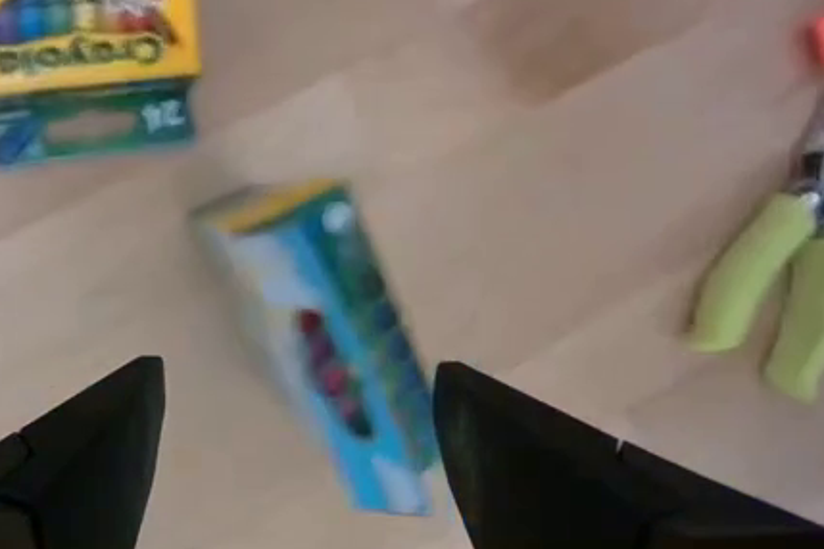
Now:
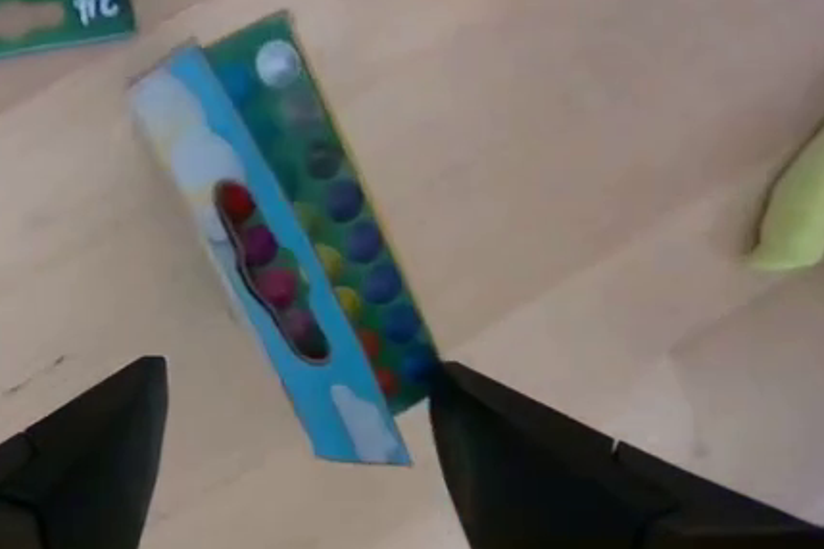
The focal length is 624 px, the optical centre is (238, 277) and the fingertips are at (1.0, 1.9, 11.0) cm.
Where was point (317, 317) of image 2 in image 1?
[366, 405]
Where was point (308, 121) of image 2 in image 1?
[359, 260]
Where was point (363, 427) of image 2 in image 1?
[397, 487]
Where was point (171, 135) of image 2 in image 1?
[263, 273]
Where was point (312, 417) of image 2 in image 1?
[358, 481]
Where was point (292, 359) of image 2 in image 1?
[343, 436]
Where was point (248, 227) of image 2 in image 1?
[313, 338]
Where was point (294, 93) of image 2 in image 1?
[349, 238]
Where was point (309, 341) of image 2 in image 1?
[357, 422]
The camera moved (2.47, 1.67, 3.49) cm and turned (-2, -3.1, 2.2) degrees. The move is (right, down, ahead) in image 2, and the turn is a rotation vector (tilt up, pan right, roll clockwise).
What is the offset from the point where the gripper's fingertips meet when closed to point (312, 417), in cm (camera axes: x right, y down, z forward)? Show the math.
Same point in image 1: (358, 481)
Lens distortion: small
Corrected for the turn = (358, 481) rotated by (2, 3.1, -2.2) degrees = (399, 454)
Shift in x = 399 - 312 = 87 px
Pixels from centre = 399 - 238 = 161 px
Depth = (focal length * move right - pixels from centre * move ahead) / shift = (624 * 2.47 - 161 * 3.49) / 87 = (1541.28 - 561.89) / 87 = 979.39 / 87 = 11.3 cm
Right of the camera = (x - centre x) * depth / focal length = (312 - 238) * 11.3 / 624 = 1.3 cm
Down from the camera = (y - centre y) * depth / focal length = (417 - 277) * 11.3 / 624 = 2.5 cm
From the fingertips = (right, down, depth) - fingertips = (1.3, 2.5, 11.3) - (1.0, 1.9, 11.0) = (0.3, 0.6, 0.3) cm
If I closed now, would that point be between the fingertips? yes
